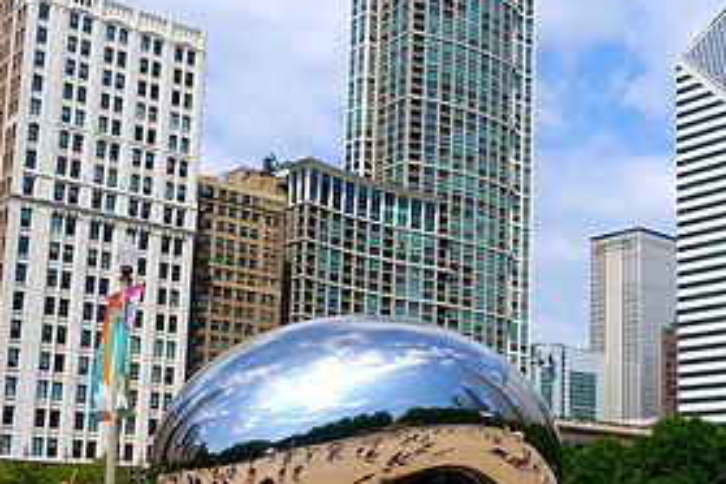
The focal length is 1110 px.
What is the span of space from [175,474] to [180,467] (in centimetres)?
52

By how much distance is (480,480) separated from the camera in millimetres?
41569

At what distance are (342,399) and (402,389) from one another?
7.40ft

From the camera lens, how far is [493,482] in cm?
4189

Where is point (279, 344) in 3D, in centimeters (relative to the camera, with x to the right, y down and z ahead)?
(-310, 394, 4203)

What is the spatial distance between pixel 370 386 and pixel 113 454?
17570mm

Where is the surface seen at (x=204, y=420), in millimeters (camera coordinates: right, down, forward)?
(-5675, 6465, 40031)

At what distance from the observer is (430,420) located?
3961 cm

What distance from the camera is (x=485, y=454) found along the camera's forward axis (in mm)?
41181

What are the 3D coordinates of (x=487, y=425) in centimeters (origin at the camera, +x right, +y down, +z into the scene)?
(472, 695, 4127)

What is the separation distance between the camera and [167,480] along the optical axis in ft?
134

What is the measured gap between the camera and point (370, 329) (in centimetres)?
4260

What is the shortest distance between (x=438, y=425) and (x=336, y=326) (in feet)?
19.5

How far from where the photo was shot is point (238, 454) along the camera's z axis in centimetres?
3841

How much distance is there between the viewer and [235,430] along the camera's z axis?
3886cm

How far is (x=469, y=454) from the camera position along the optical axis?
4070 centimetres
